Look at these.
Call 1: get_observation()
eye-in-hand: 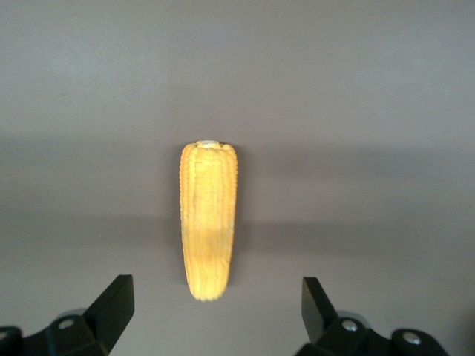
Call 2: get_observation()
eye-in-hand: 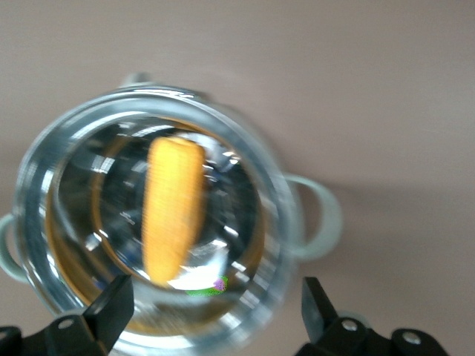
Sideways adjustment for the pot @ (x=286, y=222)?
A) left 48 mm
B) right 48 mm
B
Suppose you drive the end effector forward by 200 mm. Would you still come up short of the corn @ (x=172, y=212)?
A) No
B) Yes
A
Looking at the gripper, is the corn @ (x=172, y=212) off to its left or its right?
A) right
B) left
B
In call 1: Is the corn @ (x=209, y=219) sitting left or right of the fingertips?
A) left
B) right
A
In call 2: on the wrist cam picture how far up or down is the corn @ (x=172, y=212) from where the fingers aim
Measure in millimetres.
Up 14 mm.
